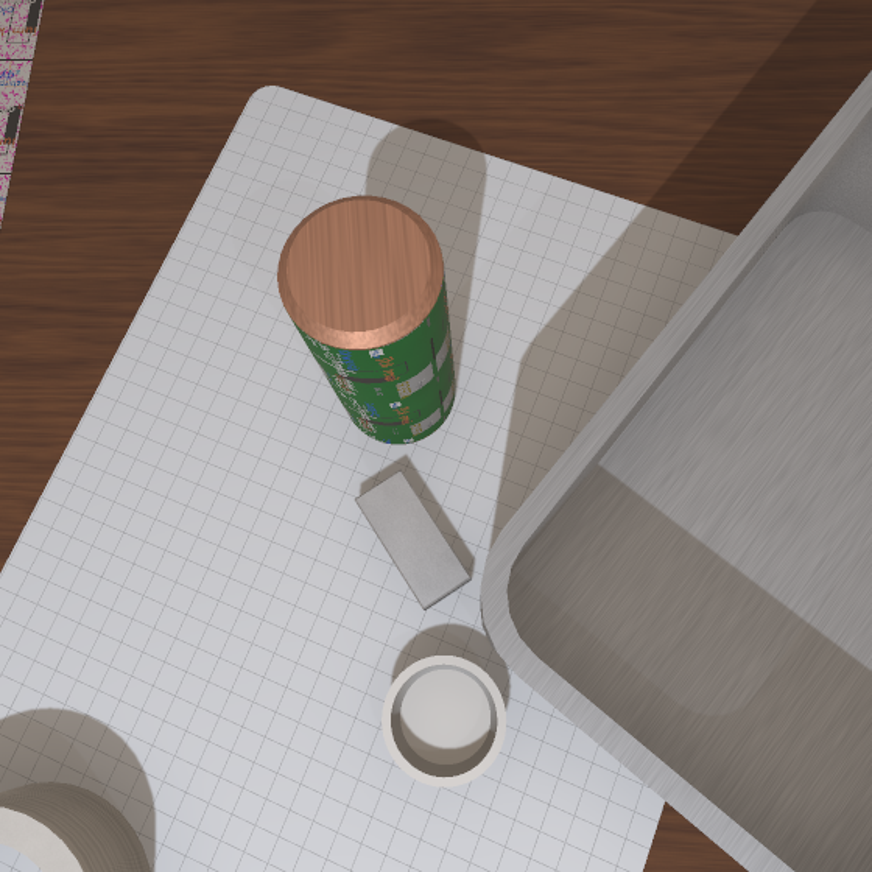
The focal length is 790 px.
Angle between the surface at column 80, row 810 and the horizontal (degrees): 90
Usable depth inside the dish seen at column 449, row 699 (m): 0.015
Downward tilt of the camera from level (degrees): 75
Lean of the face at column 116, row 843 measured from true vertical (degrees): 0
